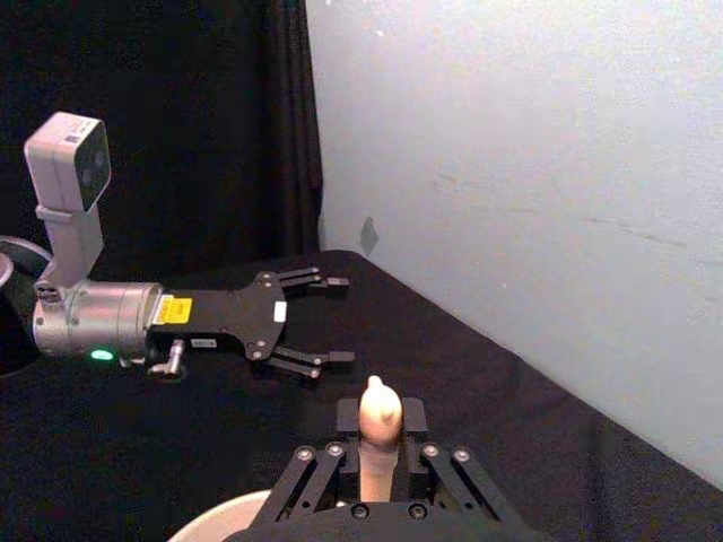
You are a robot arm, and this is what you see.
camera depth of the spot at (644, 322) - 15 inches.
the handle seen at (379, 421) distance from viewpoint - 6 inches.
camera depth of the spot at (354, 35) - 28 inches.
